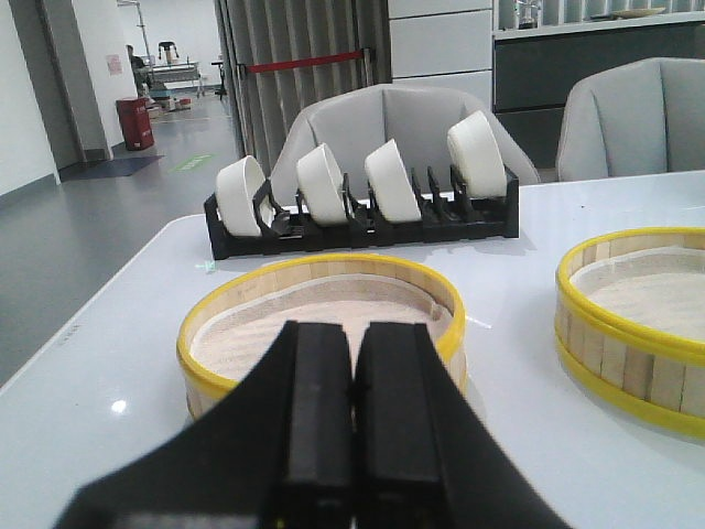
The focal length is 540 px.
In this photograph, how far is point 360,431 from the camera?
0.085 metres

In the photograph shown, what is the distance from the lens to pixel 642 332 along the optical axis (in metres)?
0.353

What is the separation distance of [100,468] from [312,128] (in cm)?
81.0

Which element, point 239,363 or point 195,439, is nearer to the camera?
point 195,439

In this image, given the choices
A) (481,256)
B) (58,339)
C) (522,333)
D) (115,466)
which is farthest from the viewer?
(481,256)

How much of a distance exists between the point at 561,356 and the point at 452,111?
75.9 centimetres

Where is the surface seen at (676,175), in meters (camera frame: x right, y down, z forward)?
(0.524, -0.104, 0.882)

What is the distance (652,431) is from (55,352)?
1.705 ft

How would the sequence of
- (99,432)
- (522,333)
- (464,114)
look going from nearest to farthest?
(99,432) → (522,333) → (464,114)

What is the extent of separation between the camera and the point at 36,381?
1.592 ft

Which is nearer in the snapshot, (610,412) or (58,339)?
(610,412)

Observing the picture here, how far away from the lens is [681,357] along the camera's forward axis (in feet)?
1.108

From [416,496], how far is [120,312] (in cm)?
59.6

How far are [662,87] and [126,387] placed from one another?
1.143 meters

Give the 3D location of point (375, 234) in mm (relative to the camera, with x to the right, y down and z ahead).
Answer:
(28, -8, 705)

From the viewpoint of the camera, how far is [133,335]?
54.8 cm

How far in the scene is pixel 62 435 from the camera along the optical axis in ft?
1.350

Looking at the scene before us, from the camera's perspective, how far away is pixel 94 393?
459 millimetres

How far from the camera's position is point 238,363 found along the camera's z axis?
0.434m

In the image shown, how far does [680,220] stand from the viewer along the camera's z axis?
705 millimetres

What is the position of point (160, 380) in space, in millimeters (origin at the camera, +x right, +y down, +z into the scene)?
(-167, 122, 471)

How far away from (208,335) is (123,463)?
0.380 ft

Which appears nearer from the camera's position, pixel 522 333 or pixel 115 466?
pixel 115 466
